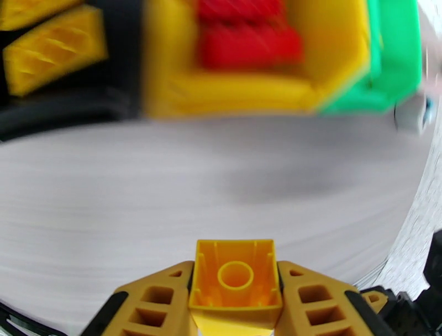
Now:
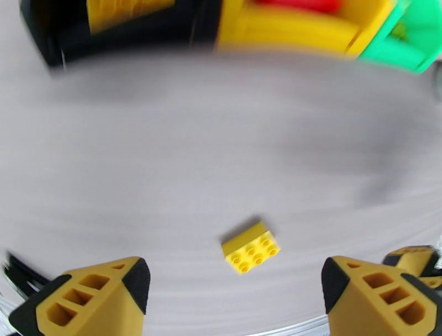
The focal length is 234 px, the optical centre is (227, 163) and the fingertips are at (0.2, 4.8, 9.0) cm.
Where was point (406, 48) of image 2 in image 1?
[373, 94]
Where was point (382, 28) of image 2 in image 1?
[349, 85]
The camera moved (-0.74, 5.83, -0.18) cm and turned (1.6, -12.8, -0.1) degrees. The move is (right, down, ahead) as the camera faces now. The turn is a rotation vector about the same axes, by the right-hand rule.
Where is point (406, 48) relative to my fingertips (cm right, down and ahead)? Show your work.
Match in image 1: (373, 94)
Lens distortion: too large to triangulate
Estimated depth ≈ 14.1 cm
Right of the camera ≈ 16.7 cm
Down from the camera ≈ -10.8 cm
From the fingertips = (right, down, depth) - fingertips = (16.7, -10.8, 14.1) - (0.2, 4.8, 9.0) = (16.5, -15.6, 5.1) cm
Between the fingers? no
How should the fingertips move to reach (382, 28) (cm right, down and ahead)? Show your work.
Match in image 1: (349, 85)
Lens distortion: too large to triangulate
Estimated depth ≈ 12.0 cm
Right of the camera ≈ 11.8 cm
Down from the camera ≈ -10.3 cm
From the fingertips = (right, down, depth) - fingertips = (11.8, -10.3, 12.0) - (0.2, 4.8, 9.0) = (11.6, -15.1, 3.0) cm
Between the fingers? no
